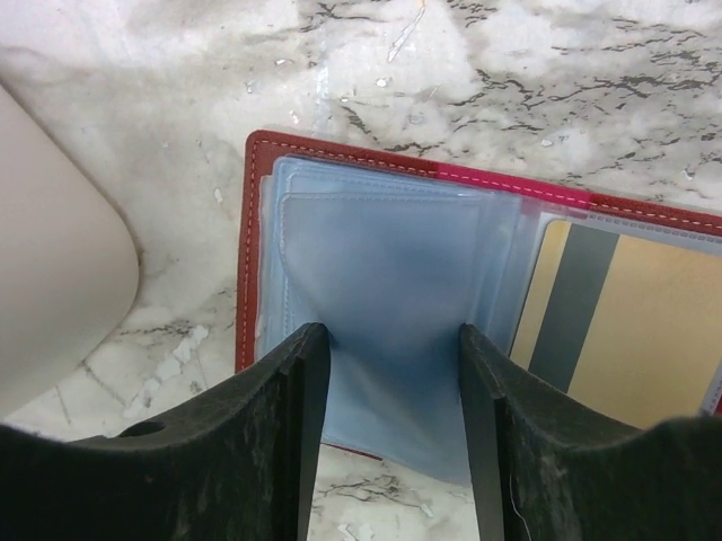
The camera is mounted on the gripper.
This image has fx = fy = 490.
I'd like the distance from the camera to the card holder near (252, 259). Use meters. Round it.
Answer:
around 0.16 m
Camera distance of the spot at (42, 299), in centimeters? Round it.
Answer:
around 14 cm
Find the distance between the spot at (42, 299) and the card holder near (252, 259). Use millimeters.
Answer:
around 57 mm
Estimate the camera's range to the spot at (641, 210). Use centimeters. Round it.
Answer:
around 13 cm
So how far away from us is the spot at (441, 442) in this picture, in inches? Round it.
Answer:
around 6 in
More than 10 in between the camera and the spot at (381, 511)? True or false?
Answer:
false
